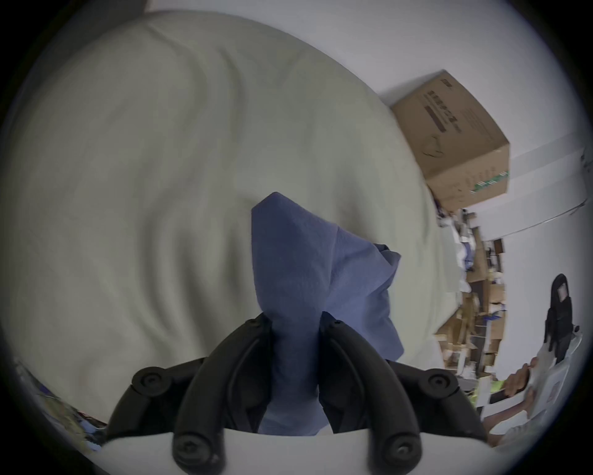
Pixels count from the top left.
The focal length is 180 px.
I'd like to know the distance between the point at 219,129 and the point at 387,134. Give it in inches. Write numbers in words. Twenty-three inches.
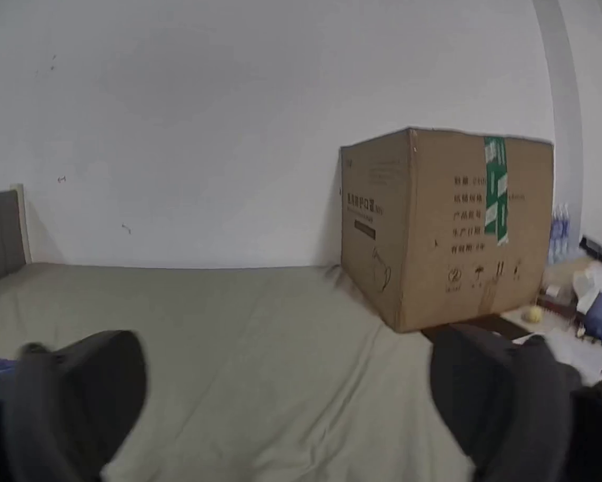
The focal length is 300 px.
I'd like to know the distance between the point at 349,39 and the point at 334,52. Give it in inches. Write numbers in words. Four inches.
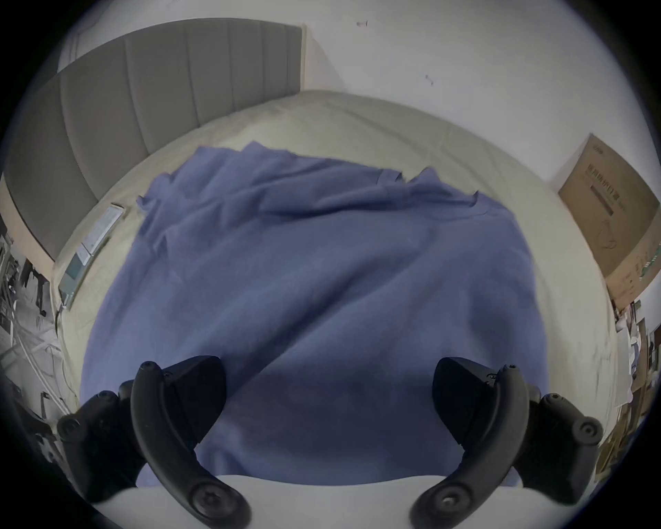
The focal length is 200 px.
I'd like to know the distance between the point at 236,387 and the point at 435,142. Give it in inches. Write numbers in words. Twenty inches.
